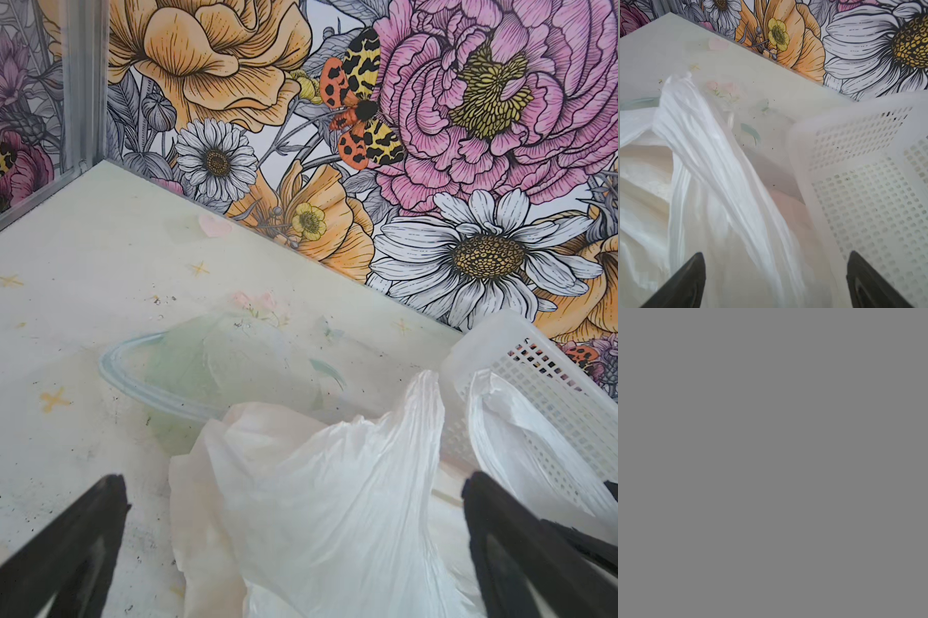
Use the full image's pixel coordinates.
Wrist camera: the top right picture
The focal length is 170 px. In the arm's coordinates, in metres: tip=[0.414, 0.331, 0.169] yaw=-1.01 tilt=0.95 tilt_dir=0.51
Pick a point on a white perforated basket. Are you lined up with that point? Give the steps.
White perforated basket: pixel (908, 199)
Where the gripper would land, going straight down: (765, 260)
Error right in the image ≈ 0.234 m
Error up in the image ≈ 0.081 m
Image right, in the arm's axes = (cos(yaw), sin(yaw)) = (cos(-1.01), sin(-1.01)) = (0.532, -0.847)
Image up, in the arm's axes = (-sin(yaw), cos(yaw)) = (0.847, 0.532)
Move = error right × image right + error up × image up = 0.234 × (0.532, -0.847) + 0.081 × (0.847, 0.532) = (0.193, -0.155) m
Goal = tip + move = (0.414, 0.331) + (0.193, -0.155) = (0.607, 0.176) m
Distance to move = √(0.193² + (-0.155)²) = 0.248 m
Lined up (within 0.02 m)? 0.248 ≥ 0.02, so no
